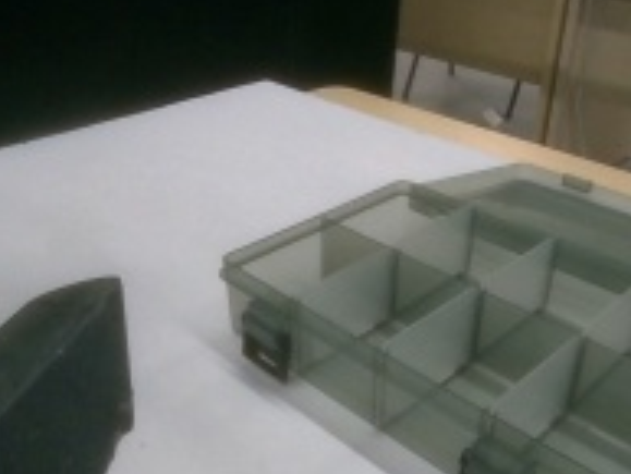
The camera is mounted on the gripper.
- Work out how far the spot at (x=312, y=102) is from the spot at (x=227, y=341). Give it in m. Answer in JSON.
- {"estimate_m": 0.367}
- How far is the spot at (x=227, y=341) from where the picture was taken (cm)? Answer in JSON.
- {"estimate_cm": 33.8}
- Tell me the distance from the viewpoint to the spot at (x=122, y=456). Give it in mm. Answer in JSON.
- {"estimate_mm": 272}
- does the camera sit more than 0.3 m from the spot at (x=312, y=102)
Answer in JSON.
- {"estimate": true}
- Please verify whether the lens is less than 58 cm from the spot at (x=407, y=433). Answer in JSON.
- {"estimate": true}
